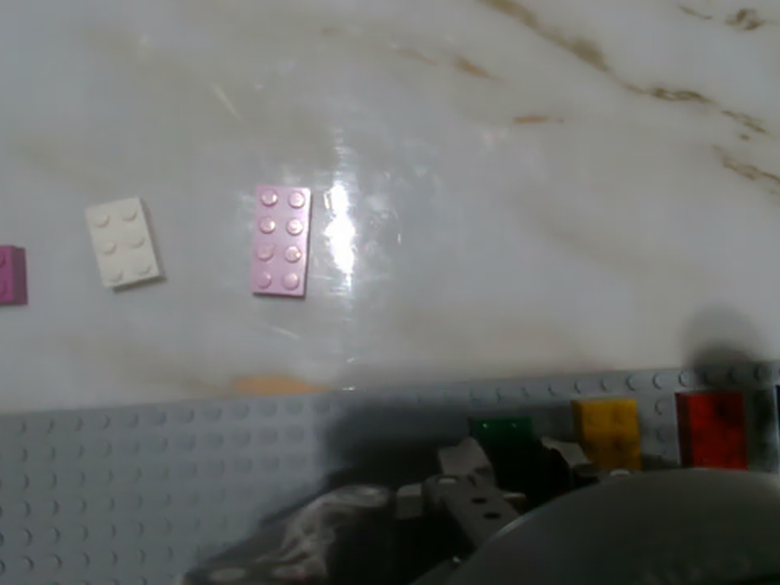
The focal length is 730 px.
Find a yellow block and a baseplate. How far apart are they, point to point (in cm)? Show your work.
Yellow block: at (605, 416), depth ≈ 21.6 cm
Baseplate: at (78, 496), depth ≈ 21.5 cm
Difference across the image ≈ 15.5 cm
Depth difference = 21.6 - 21.5 = 0.1 cm
Straight-line distance = √(difference across the image² + depth difference²) = √(15.5² + 0.1²) = 15.5 cm
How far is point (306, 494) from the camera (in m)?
0.22
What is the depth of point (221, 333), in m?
0.22
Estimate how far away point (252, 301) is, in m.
0.22
